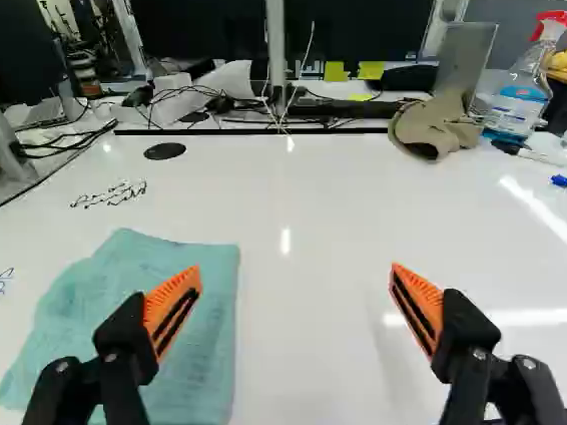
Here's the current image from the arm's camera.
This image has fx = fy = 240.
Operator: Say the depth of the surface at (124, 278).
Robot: Around 25.7 cm
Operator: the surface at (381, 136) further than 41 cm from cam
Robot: Yes
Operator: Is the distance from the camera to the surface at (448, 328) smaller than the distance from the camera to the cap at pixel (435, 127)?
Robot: Yes
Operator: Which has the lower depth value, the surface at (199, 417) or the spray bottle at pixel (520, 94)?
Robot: The surface at (199, 417)
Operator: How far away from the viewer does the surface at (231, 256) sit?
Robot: Around 30.1 cm
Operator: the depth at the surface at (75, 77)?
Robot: Around 92.2 cm
